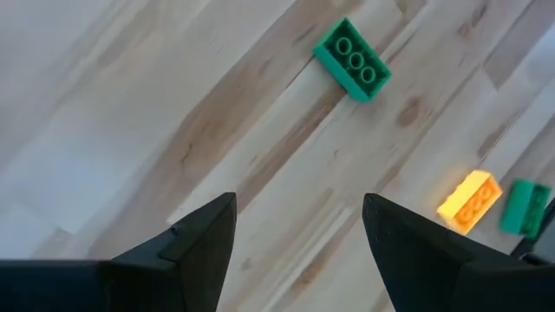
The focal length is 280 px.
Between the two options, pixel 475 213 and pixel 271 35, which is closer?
pixel 271 35

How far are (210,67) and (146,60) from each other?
0.151ft

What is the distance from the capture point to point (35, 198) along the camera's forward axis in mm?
198

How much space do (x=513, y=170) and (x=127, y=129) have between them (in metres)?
0.417

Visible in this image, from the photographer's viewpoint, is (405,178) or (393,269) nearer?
(393,269)

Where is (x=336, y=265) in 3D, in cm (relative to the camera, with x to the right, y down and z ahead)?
(5.7, 10.8, 28.2)

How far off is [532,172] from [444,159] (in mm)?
144

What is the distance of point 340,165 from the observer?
265 millimetres

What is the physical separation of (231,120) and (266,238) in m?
0.111

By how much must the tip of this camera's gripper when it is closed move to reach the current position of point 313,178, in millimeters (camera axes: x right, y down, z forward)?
(21, -1, 149)

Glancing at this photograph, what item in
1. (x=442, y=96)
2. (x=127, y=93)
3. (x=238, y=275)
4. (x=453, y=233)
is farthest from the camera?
(x=442, y=96)

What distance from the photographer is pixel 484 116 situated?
30.8 cm

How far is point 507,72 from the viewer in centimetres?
30.8

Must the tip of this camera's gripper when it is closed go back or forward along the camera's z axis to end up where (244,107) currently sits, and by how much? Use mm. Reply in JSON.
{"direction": "forward", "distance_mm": 121}

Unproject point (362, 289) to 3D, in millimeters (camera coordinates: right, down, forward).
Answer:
(88, 139, 297)

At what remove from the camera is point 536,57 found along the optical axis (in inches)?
12.48

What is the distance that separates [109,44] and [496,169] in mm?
407

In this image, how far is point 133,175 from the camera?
21.4 centimetres

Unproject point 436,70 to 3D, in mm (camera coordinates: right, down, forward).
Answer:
(158, -89, 280)

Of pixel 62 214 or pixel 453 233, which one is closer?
pixel 453 233

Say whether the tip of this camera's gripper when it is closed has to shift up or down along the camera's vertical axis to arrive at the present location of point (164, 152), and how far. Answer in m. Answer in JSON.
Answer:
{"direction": "up", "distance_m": 0.023}

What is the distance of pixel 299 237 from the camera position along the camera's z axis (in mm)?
265

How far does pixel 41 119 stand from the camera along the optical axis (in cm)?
19.1

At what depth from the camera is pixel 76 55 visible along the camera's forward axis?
0.191 metres

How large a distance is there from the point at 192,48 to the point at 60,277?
0.679 ft

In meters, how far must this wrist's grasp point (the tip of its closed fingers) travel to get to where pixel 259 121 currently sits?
0.139

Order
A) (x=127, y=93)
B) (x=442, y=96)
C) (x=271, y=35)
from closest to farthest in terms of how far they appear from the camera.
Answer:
(x=127, y=93), (x=271, y=35), (x=442, y=96)
